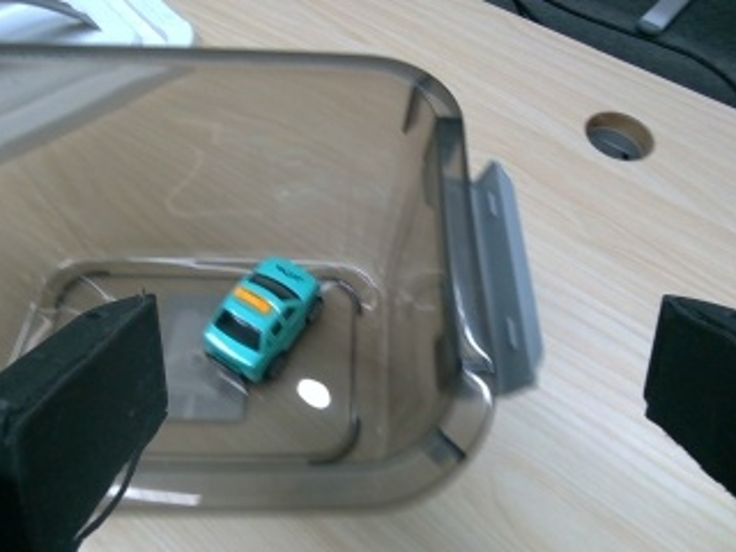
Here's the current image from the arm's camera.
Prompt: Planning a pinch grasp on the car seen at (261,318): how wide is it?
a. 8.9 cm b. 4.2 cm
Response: b

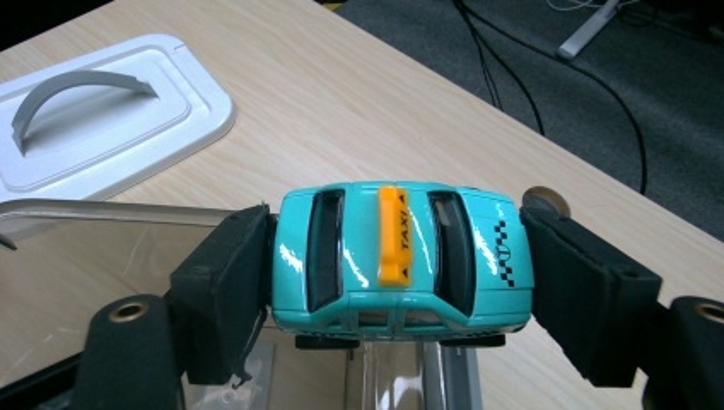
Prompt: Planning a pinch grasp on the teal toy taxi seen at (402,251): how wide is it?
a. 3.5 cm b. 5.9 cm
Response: a

